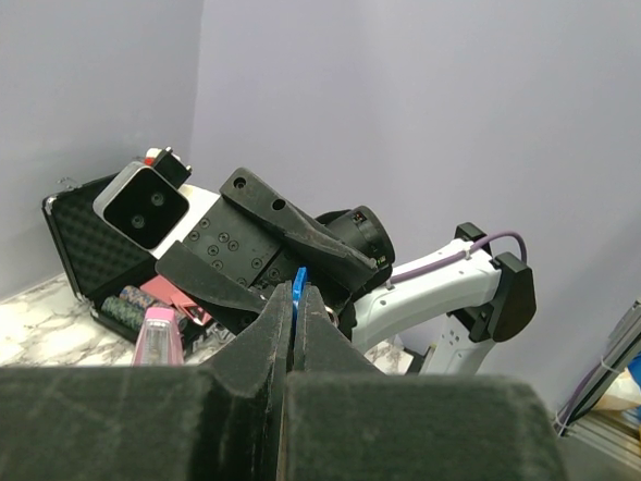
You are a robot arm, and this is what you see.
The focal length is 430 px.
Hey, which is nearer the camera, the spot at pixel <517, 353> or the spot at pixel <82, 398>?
The spot at pixel <82, 398>.
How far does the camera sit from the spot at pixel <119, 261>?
0.868m.
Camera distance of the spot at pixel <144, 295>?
0.842m.
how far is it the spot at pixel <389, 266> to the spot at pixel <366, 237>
0.042m.
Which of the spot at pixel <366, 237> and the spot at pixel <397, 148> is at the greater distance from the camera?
The spot at pixel <397, 148>.
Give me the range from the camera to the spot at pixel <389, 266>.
0.358m.
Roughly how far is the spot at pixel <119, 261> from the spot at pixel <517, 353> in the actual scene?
0.850m.
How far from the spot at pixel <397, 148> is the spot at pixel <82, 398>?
0.857m.
